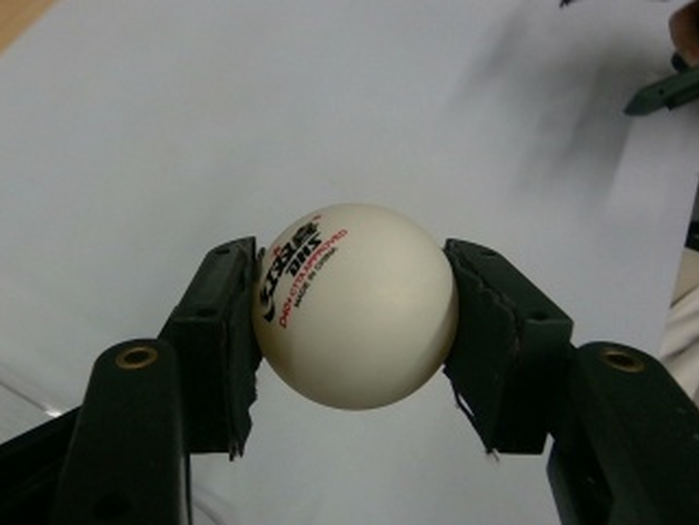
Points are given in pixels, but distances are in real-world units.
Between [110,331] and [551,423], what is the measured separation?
26.4cm

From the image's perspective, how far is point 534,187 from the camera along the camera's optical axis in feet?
1.151

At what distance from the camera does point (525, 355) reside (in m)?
0.064

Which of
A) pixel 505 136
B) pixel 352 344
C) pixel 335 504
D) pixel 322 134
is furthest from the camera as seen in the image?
pixel 505 136

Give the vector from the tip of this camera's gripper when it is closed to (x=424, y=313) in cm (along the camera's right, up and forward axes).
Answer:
(1.2, 0.0, -4.0)

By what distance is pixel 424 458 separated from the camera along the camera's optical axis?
27.4 centimetres

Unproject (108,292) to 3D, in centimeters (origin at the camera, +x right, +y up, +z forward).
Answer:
(-14.7, -1.8, 27.7)

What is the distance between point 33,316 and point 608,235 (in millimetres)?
378

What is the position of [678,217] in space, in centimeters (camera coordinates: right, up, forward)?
(23.3, 3.2, 35.9)

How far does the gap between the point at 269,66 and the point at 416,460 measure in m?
0.291

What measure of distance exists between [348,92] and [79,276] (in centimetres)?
22.8

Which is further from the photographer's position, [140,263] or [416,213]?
[416,213]

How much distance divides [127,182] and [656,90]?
1.067ft

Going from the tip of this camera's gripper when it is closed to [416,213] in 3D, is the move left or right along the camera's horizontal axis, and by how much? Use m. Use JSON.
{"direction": "right", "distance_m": 0.046}

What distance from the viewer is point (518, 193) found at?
347 millimetres

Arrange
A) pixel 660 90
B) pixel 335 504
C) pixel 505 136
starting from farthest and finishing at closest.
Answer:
pixel 505 136, pixel 660 90, pixel 335 504

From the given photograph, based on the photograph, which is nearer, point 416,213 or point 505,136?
point 416,213

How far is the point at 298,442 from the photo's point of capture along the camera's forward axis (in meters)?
0.265

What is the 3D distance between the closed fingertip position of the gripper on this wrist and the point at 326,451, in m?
0.182

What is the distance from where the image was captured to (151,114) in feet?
1.068

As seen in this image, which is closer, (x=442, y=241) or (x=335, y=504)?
(x=335, y=504)

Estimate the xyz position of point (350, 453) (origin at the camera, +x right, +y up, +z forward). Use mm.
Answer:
(0, -108, 268)

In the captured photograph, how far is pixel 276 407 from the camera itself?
0.269 m

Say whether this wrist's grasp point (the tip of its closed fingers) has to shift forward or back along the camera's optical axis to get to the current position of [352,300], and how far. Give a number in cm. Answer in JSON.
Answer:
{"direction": "back", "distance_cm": 4.3}

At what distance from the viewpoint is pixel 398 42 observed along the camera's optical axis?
38.3 centimetres

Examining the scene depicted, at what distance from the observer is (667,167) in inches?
14.71
